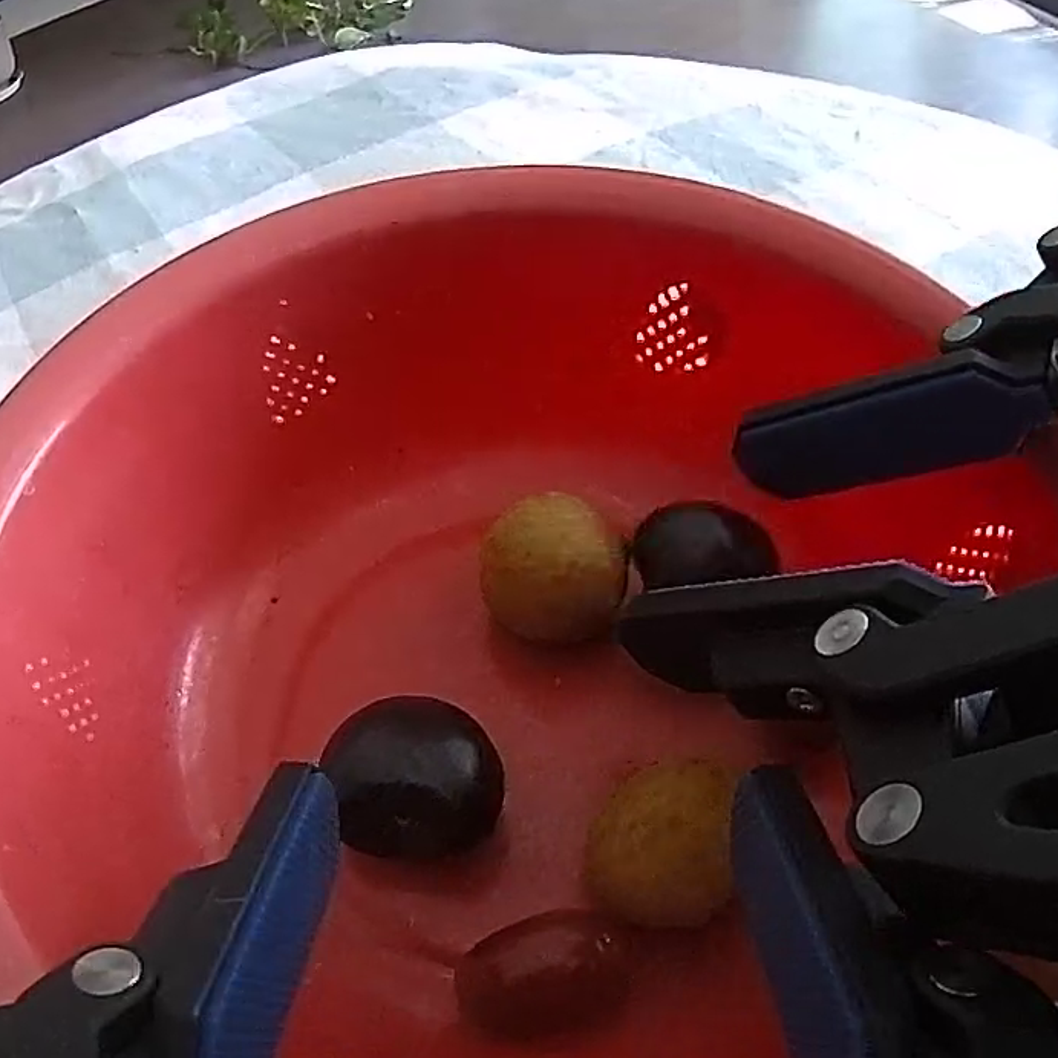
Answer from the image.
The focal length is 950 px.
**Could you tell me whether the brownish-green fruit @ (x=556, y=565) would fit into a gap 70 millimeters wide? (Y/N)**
Y

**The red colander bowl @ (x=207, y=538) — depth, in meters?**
Roughly 0.176 meters

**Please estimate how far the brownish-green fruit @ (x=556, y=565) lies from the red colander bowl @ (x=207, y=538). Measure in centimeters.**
Roughly 6.8 centimeters

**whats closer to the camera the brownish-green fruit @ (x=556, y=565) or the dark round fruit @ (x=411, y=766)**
The dark round fruit

